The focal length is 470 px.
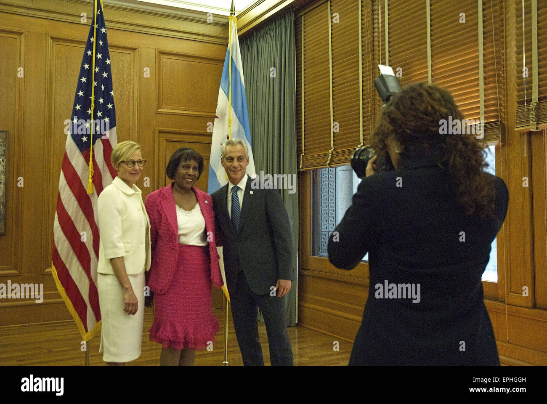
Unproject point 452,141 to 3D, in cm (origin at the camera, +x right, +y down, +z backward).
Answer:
(44, -15, -115)

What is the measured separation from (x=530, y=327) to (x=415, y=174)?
2.49 meters

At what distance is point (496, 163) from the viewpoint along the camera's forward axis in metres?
3.30

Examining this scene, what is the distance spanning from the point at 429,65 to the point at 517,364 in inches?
89.1

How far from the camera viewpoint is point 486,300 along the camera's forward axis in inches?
130

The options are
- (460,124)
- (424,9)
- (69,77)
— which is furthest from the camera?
(69,77)

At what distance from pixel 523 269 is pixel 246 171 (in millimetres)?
2478

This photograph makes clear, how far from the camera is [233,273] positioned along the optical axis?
8.98 feet

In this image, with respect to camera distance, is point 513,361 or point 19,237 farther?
point 19,237

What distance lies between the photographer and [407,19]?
156 inches

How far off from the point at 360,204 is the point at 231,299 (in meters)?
1.80

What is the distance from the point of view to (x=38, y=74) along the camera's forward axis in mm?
5316

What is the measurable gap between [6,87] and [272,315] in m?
4.30

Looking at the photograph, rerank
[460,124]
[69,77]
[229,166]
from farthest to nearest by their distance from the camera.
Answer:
[69,77], [229,166], [460,124]

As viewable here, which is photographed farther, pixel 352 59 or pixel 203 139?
pixel 203 139

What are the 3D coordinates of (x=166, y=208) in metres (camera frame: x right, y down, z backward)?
(-0.61, 0.04, -2.65)

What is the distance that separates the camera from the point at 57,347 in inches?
168

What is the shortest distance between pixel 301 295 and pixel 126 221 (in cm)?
317

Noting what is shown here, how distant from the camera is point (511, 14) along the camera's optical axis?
10.4ft

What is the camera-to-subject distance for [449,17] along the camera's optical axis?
357 centimetres

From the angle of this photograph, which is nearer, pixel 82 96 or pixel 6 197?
pixel 82 96

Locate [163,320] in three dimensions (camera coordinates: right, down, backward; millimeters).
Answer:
(-619, 664, -2619)

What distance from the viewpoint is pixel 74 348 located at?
13.9 ft
